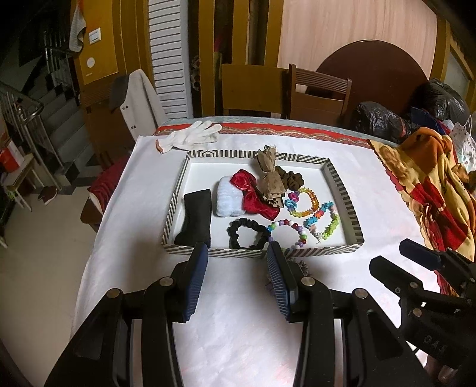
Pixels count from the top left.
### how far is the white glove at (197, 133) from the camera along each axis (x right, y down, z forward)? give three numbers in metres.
-0.116, -0.186, 0.483

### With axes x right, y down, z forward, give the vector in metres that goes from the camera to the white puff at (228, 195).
-0.016, -0.008, 0.305

